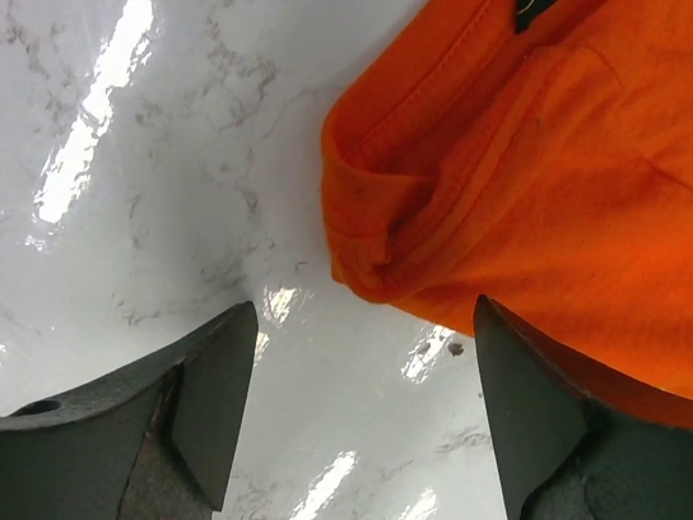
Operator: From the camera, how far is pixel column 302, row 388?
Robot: around 17.0 centimetres
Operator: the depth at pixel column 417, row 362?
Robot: around 17.6 centimetres
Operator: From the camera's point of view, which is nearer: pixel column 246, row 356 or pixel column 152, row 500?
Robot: pixel column 152, row 500
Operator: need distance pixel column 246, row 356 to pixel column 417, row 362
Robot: around 6.5 centimetres
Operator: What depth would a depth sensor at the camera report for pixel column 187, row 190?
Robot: around 13.4 centimetres
